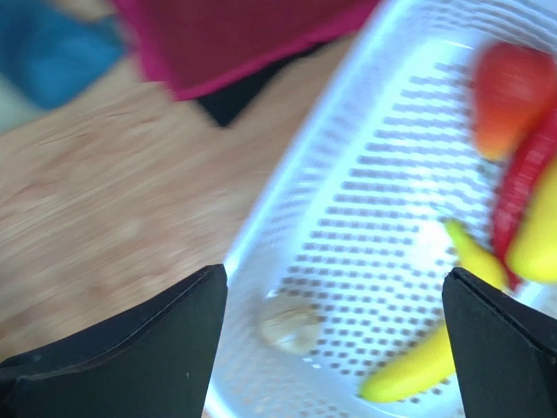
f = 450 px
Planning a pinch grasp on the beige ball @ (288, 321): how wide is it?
5.3 centimetres
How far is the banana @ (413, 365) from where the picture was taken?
35.4 centimetres
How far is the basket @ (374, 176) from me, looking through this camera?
35.9 centimetres
